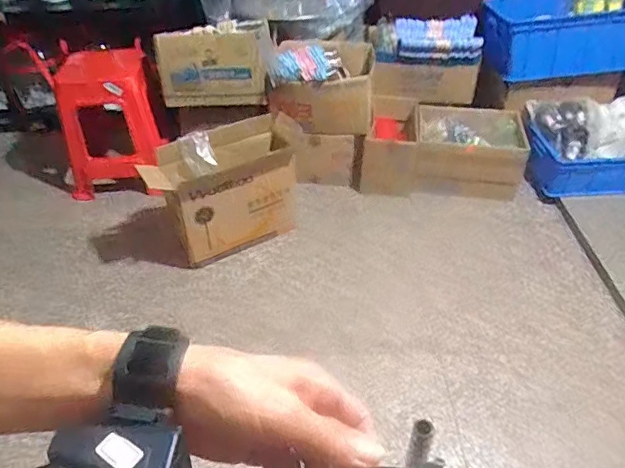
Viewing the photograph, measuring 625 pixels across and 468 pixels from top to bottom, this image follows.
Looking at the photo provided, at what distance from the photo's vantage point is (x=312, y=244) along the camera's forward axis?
181.1 centimetres

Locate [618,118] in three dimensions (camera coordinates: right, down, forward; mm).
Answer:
(1130, -425, 1880)

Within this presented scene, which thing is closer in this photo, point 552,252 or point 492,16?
point 552,252

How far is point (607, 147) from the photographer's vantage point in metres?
1.864

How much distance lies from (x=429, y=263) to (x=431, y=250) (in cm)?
6.5

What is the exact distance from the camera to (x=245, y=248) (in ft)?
5.901

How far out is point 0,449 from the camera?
1.235m

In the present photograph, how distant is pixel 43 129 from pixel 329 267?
1.512 metres

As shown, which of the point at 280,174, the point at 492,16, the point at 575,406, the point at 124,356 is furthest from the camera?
the point at 492,16

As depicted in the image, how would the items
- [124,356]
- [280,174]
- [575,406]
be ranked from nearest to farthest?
[124,356] < [575,406] < [280,174]

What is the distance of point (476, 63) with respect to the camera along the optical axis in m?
1.907

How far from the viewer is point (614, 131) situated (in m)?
1.874

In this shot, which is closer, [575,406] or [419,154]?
[575,406]

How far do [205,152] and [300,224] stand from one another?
0.465 metres

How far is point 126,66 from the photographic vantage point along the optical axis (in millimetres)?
1781

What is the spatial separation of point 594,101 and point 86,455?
212.0cm

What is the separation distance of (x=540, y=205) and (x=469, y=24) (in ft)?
2.447

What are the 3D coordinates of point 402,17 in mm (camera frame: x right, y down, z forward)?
(368, -891, 2092)

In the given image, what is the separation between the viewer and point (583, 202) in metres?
1.841

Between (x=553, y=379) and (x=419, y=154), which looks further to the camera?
(x=419, y=154)

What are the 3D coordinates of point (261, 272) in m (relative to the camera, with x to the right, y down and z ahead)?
(-0.172, 0.130, 1.719)

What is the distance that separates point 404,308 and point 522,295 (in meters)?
0.378

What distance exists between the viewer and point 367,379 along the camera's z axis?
1.392m
